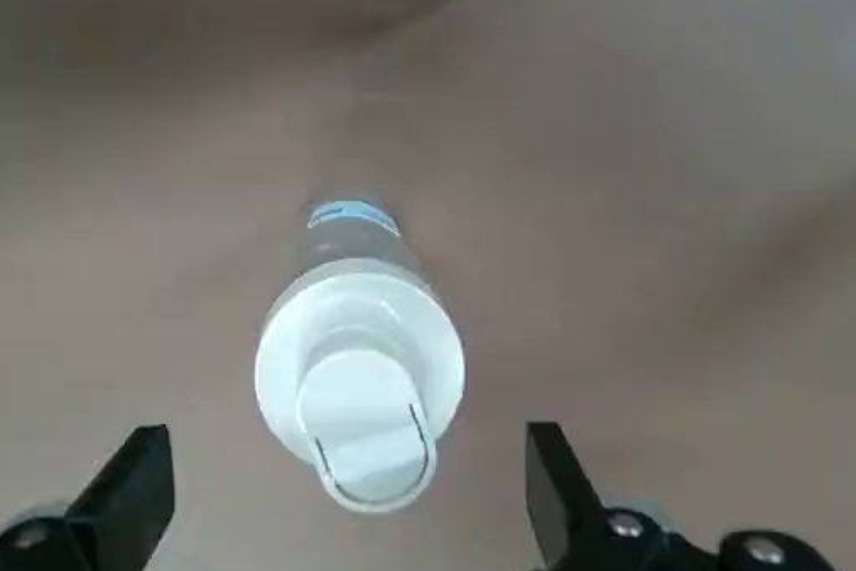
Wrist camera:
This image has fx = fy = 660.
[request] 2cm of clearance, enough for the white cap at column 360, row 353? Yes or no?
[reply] No.
